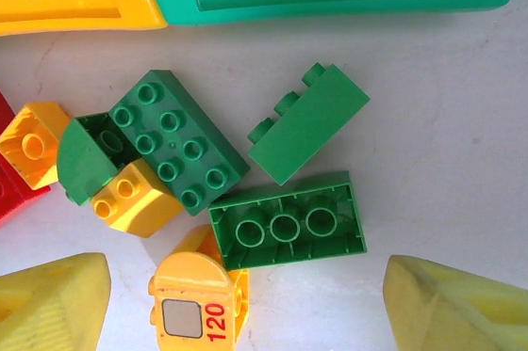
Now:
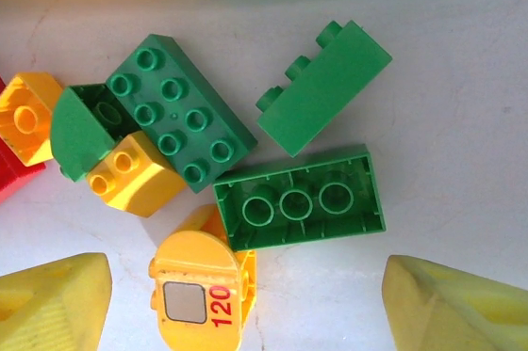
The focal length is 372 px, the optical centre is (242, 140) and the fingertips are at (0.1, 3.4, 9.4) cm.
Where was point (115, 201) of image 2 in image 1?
[117, 224]
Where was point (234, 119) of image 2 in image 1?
[228, 148]
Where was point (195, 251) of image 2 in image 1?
[192, 271]
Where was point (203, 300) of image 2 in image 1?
[199, 316]
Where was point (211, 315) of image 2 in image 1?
[207, 330]
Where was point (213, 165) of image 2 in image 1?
[208, 191]
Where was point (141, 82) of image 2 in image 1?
[142, 114]
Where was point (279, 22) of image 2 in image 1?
[270, 58]
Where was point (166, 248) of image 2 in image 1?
[165, 268]
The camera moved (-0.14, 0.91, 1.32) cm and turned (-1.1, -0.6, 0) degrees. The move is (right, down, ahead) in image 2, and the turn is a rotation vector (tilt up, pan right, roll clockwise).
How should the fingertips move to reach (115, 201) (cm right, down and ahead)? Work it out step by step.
Same point in image 1: (117, 224)
Lens distortion: small
With the camera's turn undone = (117, 224) rotated by (1.1, 0.6, 0) degrees = (122, 216)
Parallax in y = 216 - 201 = 15 px
Pixels from centre = 216 - 140 = 76 px
Depth = (focal length * move down - pixels from centre * move ahead) / parallax = (372 * 0.91 - 76 * 1.32) / 15 = (338.52 - 100.32) / 15 = 238.2 / 15 = 15.9 cm
Right of the camera = (x - centre x) * depth / focal length = (115 - 242) * 15.9 / 372 = -5.4 cm
Down from the camera = (y - centre y) * depth / focal length = (201 - 140) * 15.9 / 372 = 2.6 cm
From the fingertips = (right, down, depth) - fingertips = (-5.4, 2.6, 15.9) - (0.1, 3.4, 9.4) = (-5.5, -0.8, 6.5) cm
Between the fingers? no
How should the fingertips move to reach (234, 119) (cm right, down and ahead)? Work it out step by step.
Same point in image 1: (228, 148)
Lens distortion: small
With the camera's turn undone = (228, 148) rotated by (1.1, 0.6, 0) degrees = (232, 141)
Parallax in y = 141 - 119 = 22 px
Pixels from centre = 141 - 140 = 1 px
Depth = (focal length * move down - pixels from centre * move ahead) / parallax = (372 * 0.91 - 1 * 1.32) / 22 = (338.52 - 1.32) / 22 = 337.2 / 22 = 15.3 cm
Right of the camera = (x - centre x) * depth / focal length = (234 - 242) * 15.3 / 372 = -0.3 cm
Down from the camera = (y - centre y) * depth / focal length = (119 - 140) * 15.3 / 372 = -0.9 cm
From the fingertips = (right, down, depth) - fingertips = (-0.3, -0.9, 15.3) - (0.1, 3.4, 9.4) = (-0.4, -4.3, 5.9) cm
Between the fingers? no
